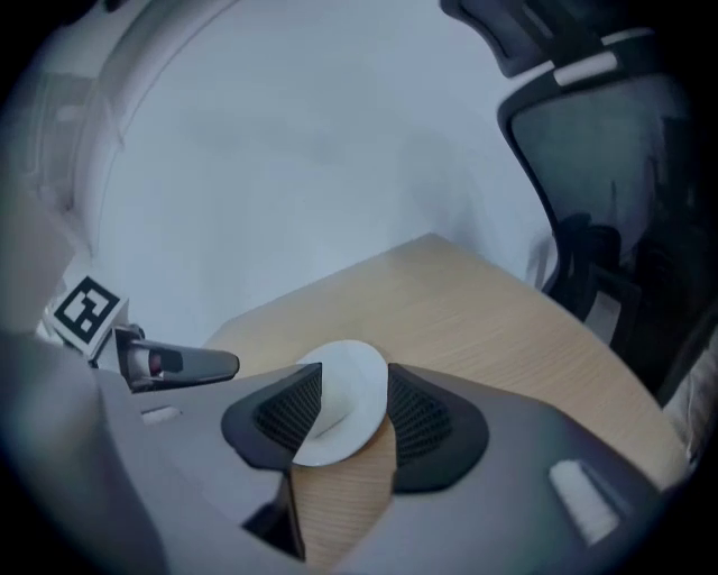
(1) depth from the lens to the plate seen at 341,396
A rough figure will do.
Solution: Approx. 16 cm
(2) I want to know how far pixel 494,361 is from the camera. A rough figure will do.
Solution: Approx. 12 cm
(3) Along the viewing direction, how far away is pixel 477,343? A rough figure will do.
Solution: Approx. 14 cm
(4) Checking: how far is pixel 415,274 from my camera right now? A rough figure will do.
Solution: Approx. 31 cm
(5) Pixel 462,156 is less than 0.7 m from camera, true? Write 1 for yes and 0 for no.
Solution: 1
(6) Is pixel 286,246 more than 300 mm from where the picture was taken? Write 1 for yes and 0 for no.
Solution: 1
